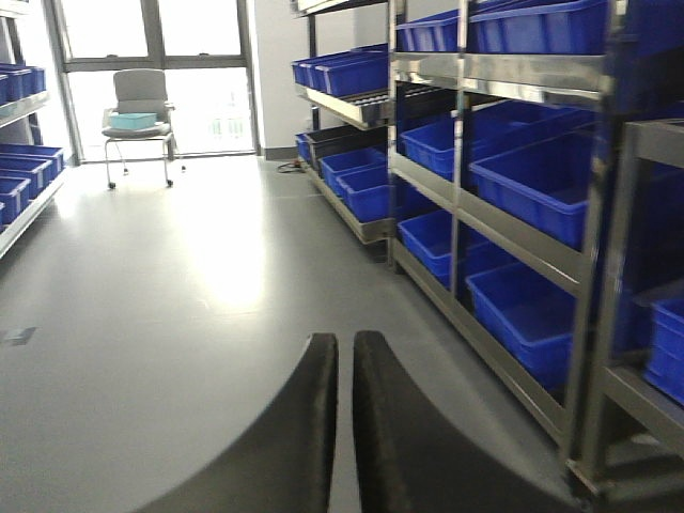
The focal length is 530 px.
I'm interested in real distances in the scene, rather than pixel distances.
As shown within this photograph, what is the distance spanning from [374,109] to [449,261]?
2.717ft

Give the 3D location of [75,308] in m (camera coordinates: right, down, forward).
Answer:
(-1.141, 0.300, 2.303)

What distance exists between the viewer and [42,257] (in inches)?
113.26

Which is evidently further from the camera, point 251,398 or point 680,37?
point 251,398

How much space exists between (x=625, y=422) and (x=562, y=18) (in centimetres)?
90.2

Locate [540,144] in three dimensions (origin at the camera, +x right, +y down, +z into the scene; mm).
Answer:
(601, -283, 1593)

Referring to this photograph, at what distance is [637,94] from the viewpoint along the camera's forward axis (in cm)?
101.6

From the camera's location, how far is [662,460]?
1.28 m

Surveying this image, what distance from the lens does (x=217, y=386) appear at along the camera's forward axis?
1.73 meters

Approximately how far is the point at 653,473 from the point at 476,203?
2.676 feet

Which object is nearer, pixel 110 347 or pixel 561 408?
pixel 561 408

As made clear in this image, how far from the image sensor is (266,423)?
0.263 ft

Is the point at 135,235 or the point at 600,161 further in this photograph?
the point at 135,235

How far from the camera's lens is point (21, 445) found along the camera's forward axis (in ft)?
4.95

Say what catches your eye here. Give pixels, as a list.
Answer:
- chair (140,112)

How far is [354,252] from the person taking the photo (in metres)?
2.77

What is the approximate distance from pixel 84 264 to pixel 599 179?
2.52 meters

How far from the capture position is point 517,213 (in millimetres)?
1382
